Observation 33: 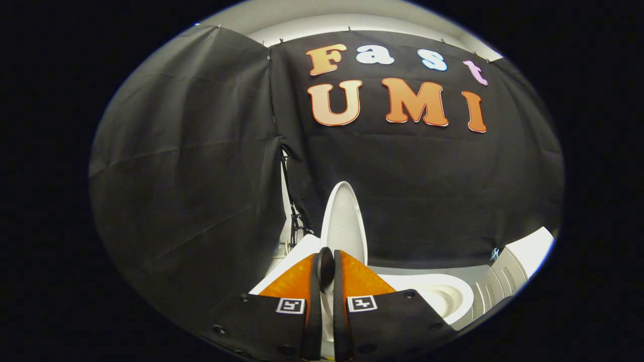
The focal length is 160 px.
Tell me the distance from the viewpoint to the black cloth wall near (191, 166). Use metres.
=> About 0.540 meters.
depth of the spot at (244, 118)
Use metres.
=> 0.775 meters from the camera.
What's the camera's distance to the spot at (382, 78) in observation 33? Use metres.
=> 0.761 meters, roughly.
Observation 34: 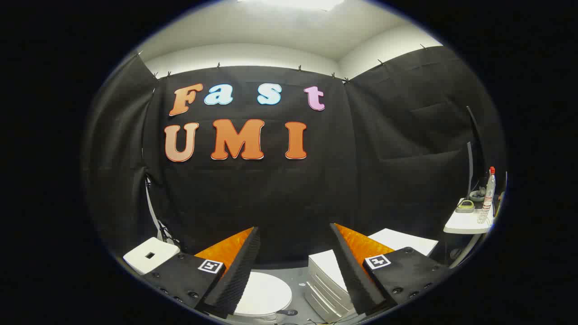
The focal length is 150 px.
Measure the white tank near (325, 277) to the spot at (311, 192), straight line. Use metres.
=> Best guess: 0.876 meters.
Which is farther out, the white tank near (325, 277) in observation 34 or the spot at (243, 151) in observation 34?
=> I'd go with the spot at (243, 151) in observation 34.
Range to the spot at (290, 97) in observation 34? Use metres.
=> Depth: 1.261 meters.
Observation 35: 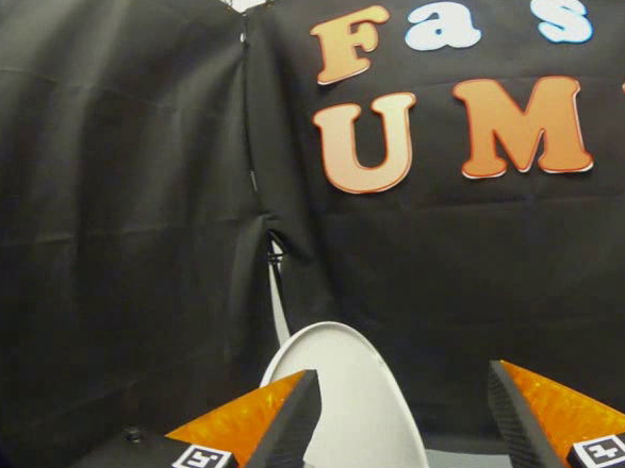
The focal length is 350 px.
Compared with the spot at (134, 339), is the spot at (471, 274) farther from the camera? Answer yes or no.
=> Yes
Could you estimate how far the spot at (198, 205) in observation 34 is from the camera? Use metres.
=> It's 0.980 meters away.
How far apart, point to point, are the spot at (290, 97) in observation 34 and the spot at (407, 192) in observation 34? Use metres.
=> Approximately 1.437 meters.
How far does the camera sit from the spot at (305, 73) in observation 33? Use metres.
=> Roughly 0.888 meters.
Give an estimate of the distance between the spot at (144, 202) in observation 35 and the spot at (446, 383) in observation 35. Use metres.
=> 1.175 meters or so.
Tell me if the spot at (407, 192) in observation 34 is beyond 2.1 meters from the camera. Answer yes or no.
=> No
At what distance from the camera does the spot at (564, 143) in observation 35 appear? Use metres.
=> 0.805 meters.
